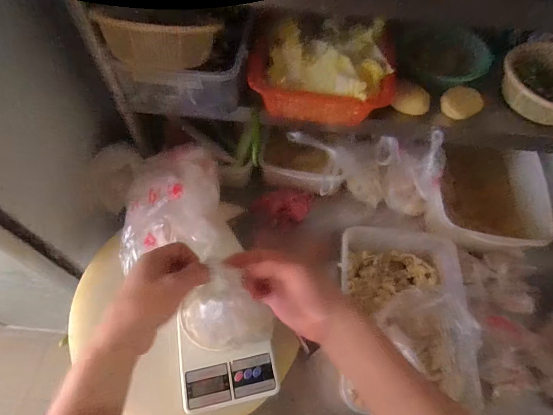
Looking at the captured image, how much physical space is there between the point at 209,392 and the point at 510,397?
494mm

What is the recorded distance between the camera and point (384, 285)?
67.4 centimetres

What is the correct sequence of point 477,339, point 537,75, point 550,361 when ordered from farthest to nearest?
1. point 537,75
2. point 550,361
3. point 477,339

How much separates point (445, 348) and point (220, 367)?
0.371 metres

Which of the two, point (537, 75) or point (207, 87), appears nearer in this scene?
point (207, 87)

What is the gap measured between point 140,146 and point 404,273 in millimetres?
618

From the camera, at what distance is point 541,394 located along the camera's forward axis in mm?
616

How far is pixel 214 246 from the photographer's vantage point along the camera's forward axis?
652 millimetres

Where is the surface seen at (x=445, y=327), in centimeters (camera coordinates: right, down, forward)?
(28.7, 20.3, 57.6)

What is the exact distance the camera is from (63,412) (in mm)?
272

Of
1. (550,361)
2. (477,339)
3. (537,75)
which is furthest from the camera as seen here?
(537,75)

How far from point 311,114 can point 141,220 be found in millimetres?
344

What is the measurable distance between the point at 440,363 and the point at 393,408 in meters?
0.277

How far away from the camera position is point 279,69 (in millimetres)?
550

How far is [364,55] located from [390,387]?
47.8 centimetres

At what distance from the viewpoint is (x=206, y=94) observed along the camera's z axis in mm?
568

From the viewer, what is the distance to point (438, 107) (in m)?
0.613

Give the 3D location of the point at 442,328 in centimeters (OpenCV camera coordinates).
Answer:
(28.3, 20.7, 58.1)

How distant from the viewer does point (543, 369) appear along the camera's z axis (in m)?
0.604

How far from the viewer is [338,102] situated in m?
0.527

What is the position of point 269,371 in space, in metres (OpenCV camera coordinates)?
(-0.012, 0.270, 0.558)

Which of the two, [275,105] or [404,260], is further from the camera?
[404,260]

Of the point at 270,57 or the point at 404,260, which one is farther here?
the point at 404,260
